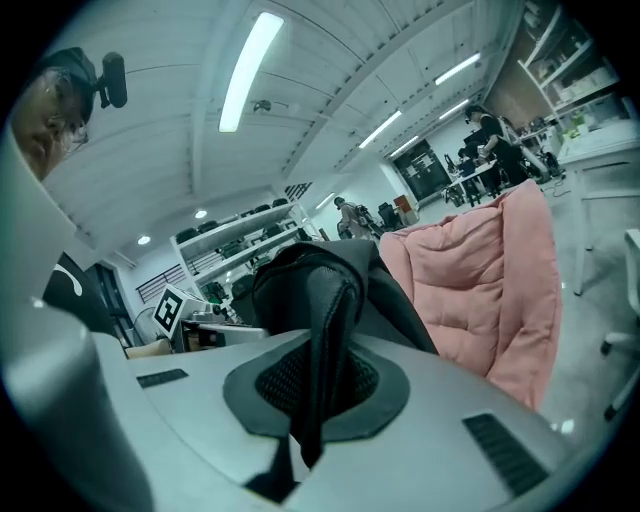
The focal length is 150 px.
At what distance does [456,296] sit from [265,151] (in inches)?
124.00

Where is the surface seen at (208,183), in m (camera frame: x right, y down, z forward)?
(-1.959, -1.249, 2.130)

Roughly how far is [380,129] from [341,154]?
1415 mm

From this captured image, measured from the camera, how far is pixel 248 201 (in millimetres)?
2941

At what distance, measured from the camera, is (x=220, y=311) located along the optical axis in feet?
0.75

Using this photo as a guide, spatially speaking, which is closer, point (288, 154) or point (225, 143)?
point (225, 143)

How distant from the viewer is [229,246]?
6.554 ft

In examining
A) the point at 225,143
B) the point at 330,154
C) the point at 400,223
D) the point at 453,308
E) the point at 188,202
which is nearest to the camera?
the point at 453,308

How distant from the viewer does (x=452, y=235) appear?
0.40 meters

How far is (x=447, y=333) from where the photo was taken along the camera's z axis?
1.341 ft

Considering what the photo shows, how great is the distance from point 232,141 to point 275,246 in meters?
1.81

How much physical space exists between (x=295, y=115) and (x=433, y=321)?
2.97 metres

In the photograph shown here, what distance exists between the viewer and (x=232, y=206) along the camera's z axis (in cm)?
275.2

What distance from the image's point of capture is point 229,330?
0.17 meters

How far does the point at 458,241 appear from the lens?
0.38 meters

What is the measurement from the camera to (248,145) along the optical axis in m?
1.98

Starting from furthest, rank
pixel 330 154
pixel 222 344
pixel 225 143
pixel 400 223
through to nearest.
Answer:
pixel 400 223, pixel 330 154, pixel 225 143, pixel 222 344

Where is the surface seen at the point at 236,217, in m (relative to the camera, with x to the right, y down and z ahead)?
(-1.319, -0.588, 2.145)

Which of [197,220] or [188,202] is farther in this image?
[197,220]

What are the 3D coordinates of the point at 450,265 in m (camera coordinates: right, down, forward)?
(0.428, 0.034, 0.410)

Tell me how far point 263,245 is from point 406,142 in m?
5.63

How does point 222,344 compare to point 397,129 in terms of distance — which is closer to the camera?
point 222,344

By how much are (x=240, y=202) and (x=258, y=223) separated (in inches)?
36.39
